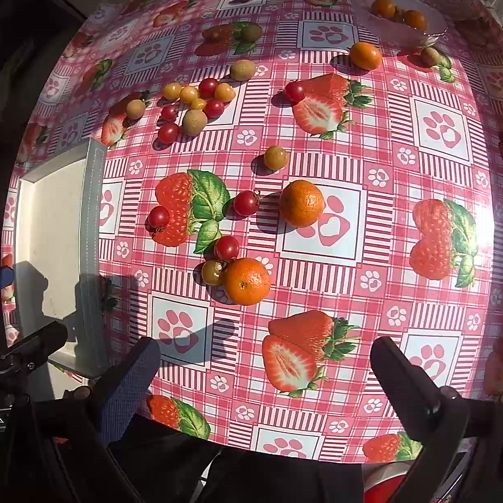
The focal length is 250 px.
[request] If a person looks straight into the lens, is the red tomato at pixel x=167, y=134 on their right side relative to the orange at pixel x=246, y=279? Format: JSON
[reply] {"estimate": "yes"}
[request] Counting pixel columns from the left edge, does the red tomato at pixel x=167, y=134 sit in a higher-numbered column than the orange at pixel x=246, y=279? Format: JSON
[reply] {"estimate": "no"}
